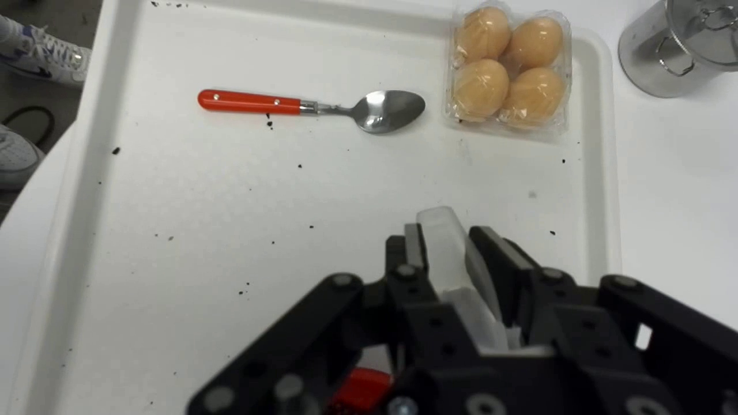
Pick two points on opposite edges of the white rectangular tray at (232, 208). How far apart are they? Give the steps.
Actual size ≈ 46.1 cm
Opposite edges: (58, 207), (617, 207)
Size in pixels = 617 − 58 = 559 px
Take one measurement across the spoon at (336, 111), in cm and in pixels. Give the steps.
Actual size ≈ 16.1 cm
Opposite edges: (235, 111), (422, 112)
Size in pixels = √((422 − 235)² + (112 − 111)²) = 187 px
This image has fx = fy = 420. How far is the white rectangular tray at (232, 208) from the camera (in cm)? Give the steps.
Distance from the camera = focal length × actual size ÷ size in pixels = 420 × 46.1 ÷ 559 = 34.6 cm
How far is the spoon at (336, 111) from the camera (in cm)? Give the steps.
Distance from the camera = focal length × actual size ÷ size in pixels = 420 × 16.1 ÷ 187 = 36.2 cm
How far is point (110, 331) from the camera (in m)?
0.324
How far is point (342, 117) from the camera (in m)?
0.380
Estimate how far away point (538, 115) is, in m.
0.340
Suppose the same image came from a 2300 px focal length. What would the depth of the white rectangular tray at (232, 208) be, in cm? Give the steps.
Distance from the camera = focal length × actual size ÷ size in pixels = 2300 × 46.1 ÷ 559 = 189.7 cm
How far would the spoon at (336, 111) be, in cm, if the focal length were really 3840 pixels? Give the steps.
Distance from the camera = focal length × actual size ÷ size in pixels = 3840 × 16.1 ÷ 187 = 330.6 cm
